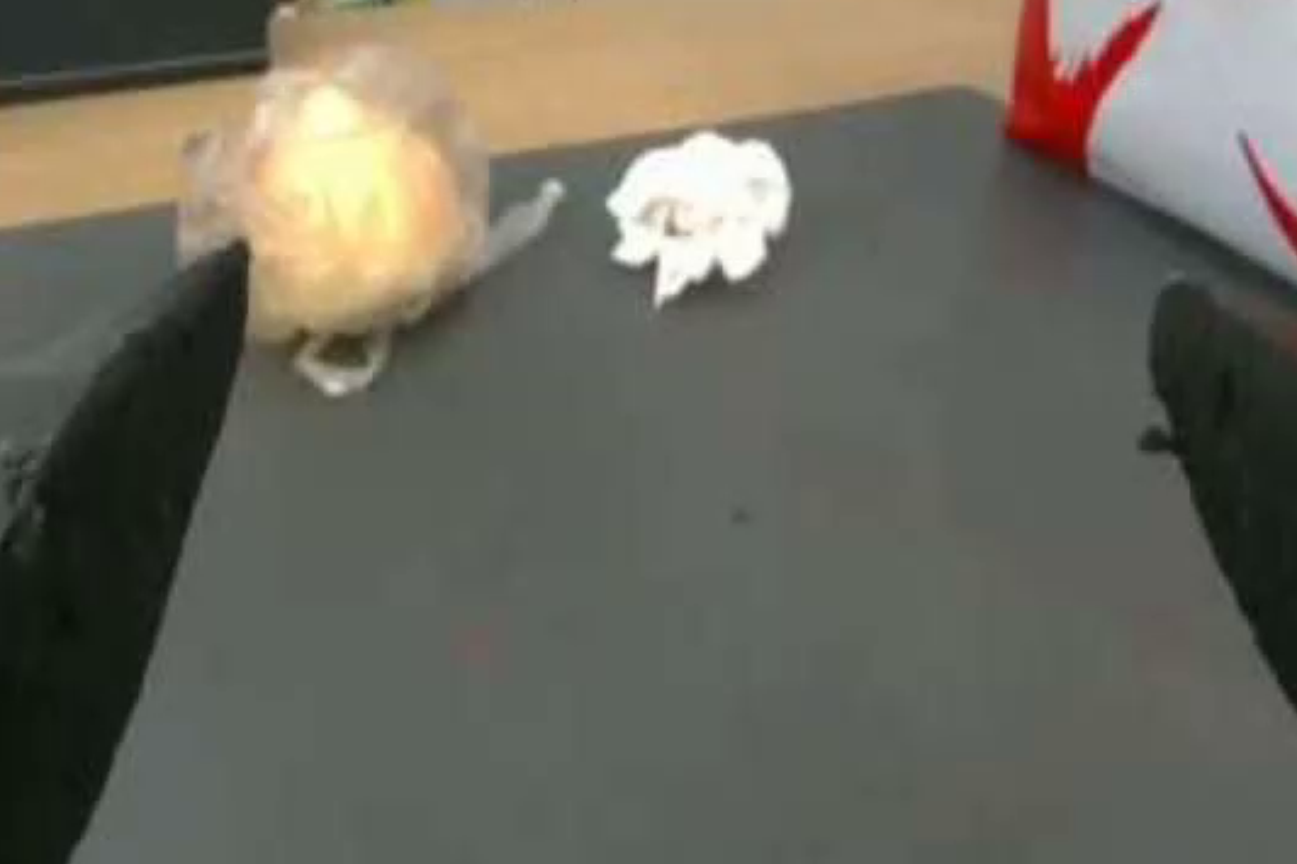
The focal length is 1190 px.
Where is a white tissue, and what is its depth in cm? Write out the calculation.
Pixel: (699, 208)
Endpoints: (618, 237), (790, 185)
Size in pixels = √((790 − 618)² + (237 − 185)²) = 180 px
Physical size ≈ 6.4 cm
Distance = focal length × physical size ÷ size in pixels = 1190 × 6.4 ÷ 180 = 42.3 cm
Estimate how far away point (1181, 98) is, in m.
0.425
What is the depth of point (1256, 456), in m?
0.104
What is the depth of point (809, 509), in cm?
31.3
